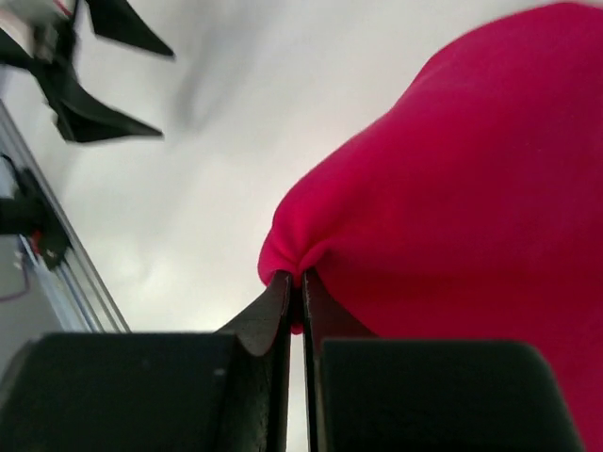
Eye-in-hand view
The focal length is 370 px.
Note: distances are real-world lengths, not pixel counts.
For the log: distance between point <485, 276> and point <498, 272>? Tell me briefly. They're about 0.8 centimeters apart.
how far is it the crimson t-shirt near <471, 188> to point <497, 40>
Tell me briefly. It comes to 10.8 centimeters.
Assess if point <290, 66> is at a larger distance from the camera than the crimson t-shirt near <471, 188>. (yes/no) Yes.
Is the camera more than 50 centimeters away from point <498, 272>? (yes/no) No.
